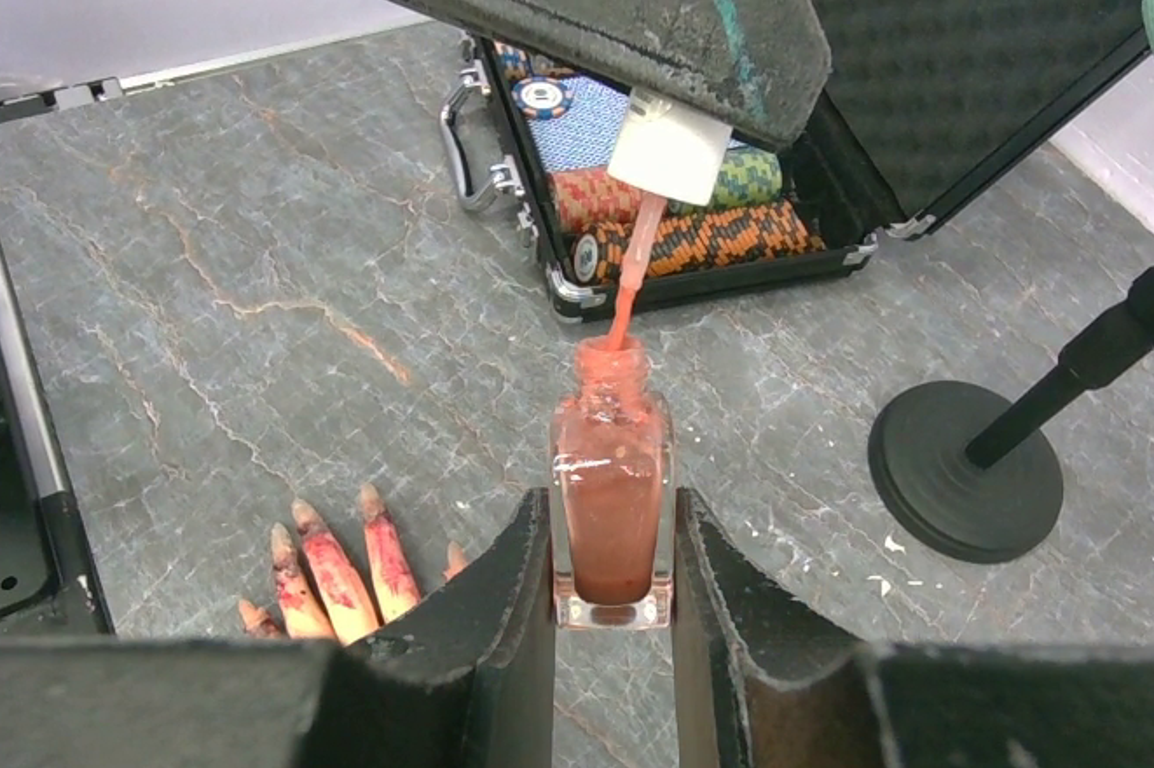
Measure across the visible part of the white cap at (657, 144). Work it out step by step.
True span: about 1.5 cm
Edge pixels: (620, 132), (719, 165)
Apparent span = sqrt((719 - 620)^2 + (165 - 132)^2) = 104 px
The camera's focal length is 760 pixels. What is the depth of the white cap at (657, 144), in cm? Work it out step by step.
Depth = focal length * true span / apparent span = 760 * 1.5 / 104 = 11.0 cm
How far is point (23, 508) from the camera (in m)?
0.35
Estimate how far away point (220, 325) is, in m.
0.42
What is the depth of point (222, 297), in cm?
42.8
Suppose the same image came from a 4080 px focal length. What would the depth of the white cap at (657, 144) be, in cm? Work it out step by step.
Depth = focal length * true span / apparent span = 4080 * 1.5 / 104 = 58.8 cm
